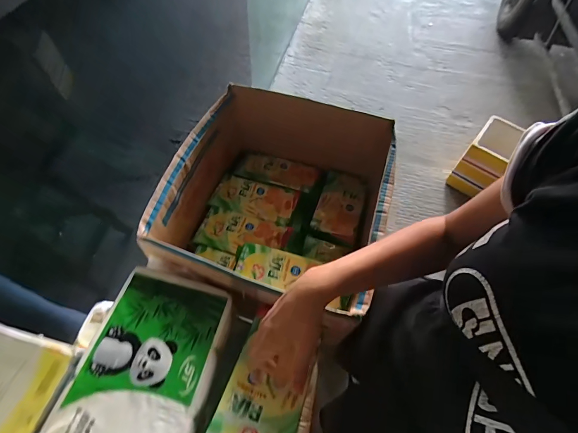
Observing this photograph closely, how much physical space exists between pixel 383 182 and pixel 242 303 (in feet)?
1.111

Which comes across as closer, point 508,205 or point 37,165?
point 508,205

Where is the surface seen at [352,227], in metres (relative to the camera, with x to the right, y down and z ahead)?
(0.148, 0.025, 0.742)

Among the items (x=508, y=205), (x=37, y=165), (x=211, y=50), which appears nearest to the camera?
(x=508, y=205)

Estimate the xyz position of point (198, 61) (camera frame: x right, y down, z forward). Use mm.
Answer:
(-450, -773, 1592)

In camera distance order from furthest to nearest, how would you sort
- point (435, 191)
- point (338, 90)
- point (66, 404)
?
1. point (338, 90)
2. point (435, 191)
3. point (66, 404)

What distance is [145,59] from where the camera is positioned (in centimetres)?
160.5

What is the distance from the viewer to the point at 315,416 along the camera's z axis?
1.081 metres

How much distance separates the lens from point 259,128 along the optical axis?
2.545ft

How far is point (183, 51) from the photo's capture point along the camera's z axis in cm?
155.7

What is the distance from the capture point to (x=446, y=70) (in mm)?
2456

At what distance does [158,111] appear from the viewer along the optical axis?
1.773 m

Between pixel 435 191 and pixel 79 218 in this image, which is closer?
pixel 79 218

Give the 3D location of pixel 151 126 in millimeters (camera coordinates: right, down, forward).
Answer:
(-784, -515, 1825)

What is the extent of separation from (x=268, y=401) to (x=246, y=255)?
0.837ft

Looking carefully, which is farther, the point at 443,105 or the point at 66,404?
the point at 443,105

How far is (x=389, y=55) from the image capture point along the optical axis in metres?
2.447

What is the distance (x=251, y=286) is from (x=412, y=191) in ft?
4.922

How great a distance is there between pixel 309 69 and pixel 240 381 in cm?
213.4

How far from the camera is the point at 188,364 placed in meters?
0.437

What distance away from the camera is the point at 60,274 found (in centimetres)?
128.0

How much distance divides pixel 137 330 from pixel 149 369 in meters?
0.056

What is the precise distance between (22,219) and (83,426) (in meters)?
1.118
